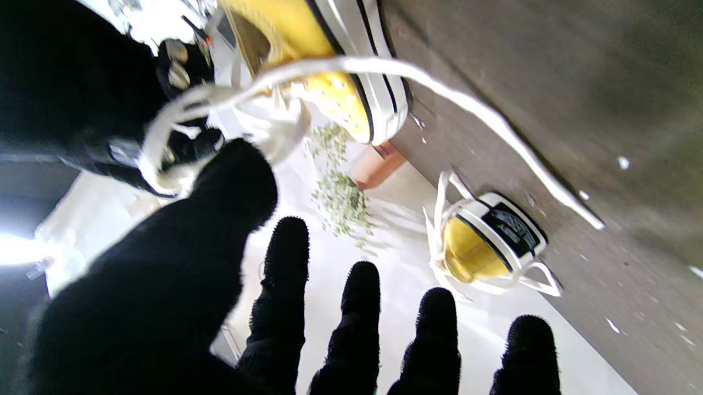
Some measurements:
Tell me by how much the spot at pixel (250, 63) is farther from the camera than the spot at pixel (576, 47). 75 mm.
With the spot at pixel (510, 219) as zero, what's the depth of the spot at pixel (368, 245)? 375 mm.
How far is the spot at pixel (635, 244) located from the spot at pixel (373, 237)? 467 mm.
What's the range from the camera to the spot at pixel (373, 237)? 578 mm.
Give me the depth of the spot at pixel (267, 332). 105 mm.
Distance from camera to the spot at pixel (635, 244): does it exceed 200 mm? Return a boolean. False
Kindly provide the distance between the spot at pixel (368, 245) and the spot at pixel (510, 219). 384 mm.
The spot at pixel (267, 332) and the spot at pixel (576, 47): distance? 121 mm.
